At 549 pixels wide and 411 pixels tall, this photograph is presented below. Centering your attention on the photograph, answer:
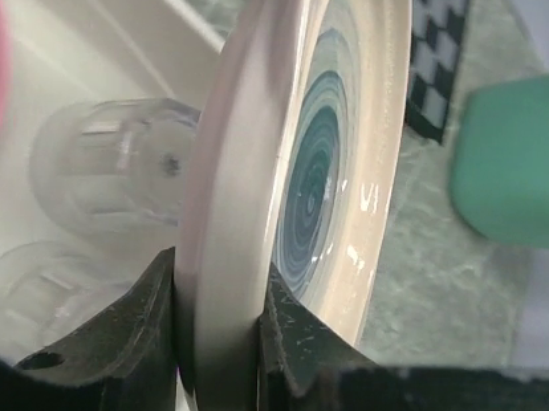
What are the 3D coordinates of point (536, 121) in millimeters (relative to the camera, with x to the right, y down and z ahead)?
(289, -93, 587)

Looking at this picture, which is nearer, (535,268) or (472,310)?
(472,310)

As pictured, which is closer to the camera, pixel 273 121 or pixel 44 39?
pixel 273 121

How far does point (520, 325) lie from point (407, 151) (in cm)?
43.4

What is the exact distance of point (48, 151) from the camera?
0.282 metres

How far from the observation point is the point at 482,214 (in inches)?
25.24

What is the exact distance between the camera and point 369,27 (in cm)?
21.3

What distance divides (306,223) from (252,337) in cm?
13.0

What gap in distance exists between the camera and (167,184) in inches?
10.17

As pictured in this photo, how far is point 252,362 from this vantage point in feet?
0.247

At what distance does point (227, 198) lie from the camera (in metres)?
0.099

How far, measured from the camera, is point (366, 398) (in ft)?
0.109

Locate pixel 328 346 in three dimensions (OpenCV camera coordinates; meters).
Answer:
(0.009, 0.023, 0.085)

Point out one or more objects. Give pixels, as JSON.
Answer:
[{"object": "glasses", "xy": [108, 154]}]

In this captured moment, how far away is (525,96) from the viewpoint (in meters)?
0.614

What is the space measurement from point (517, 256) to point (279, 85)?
82.2 centimetres

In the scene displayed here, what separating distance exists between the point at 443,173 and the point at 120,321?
0.603 meters

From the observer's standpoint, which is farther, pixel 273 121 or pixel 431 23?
pixel 431 23
